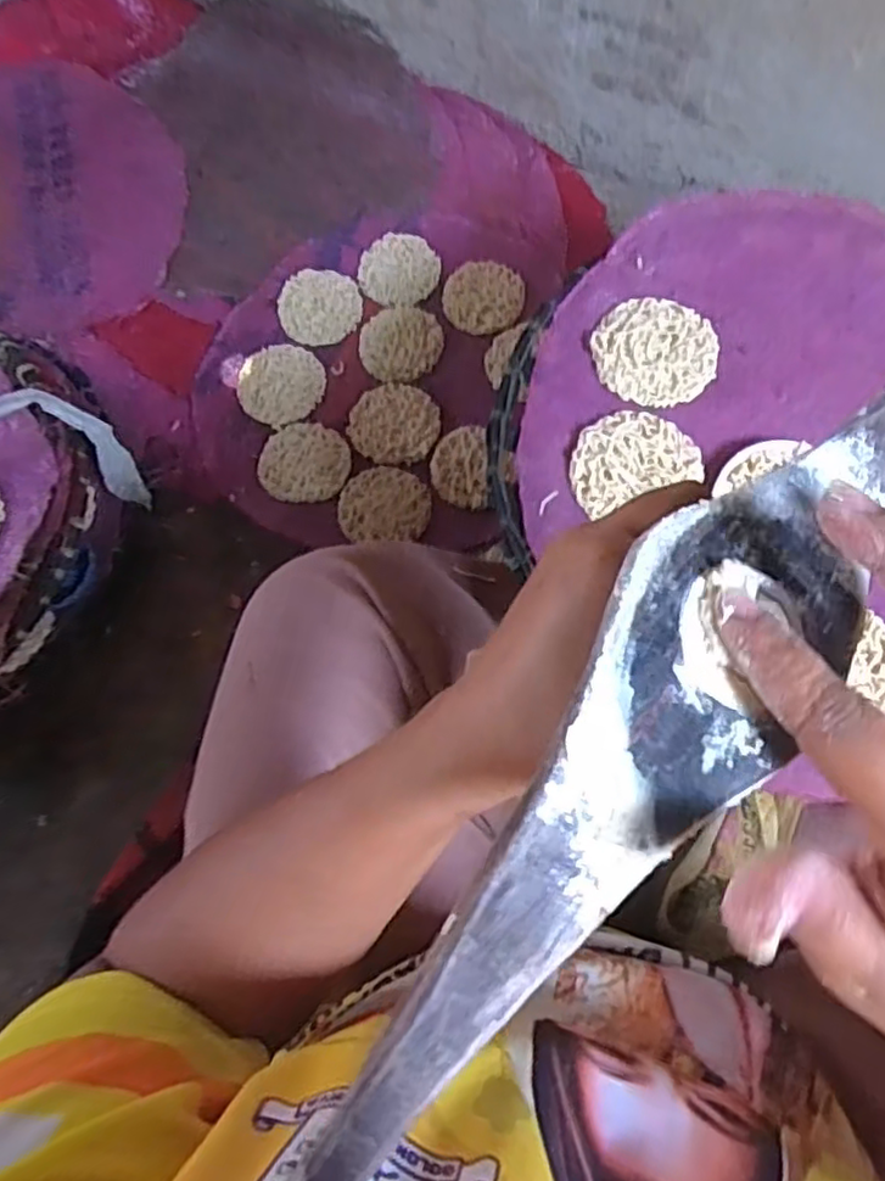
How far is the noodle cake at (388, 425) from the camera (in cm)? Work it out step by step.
Edges: (346, 427), (441, 427)
Physical size ~ 8.5 cm
Apparent size = 441 - 346 = 95 px
Focal length ~ 780 px
Distance from the camera = focal length * physical size / apparent size = 780 * 8.5 / 95 = 69.8 cm
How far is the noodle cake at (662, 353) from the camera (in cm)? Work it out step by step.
Edges: (590, 353), (719, 353)
Physical size ~ 8.1 cm
Apparent size = 719 - 590 = 129 px
Distance from the camera = focal length * physical size / apparent size = 780 * 8.1 / 129 = 49.0 cm
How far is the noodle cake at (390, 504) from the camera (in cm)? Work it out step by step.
Edges: (336, 504), (432, 504)
Physical size ~ 8.3 cm
Apparent size = 432 - 336 = 96 px
Distance from the camera = focal length * physical size / apparent size = 780 * 8.3 / 96 = 67.4 cm
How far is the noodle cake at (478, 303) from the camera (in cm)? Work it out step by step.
Edges: (441, 298), (526, 298)
Physical size ~ 7.9 cm
Apparent size = 526 - 441 = 85 px
Distance from the camera = focal length * physical size / apparent size = 780 * 7.9 / 85 = 72.5 cm
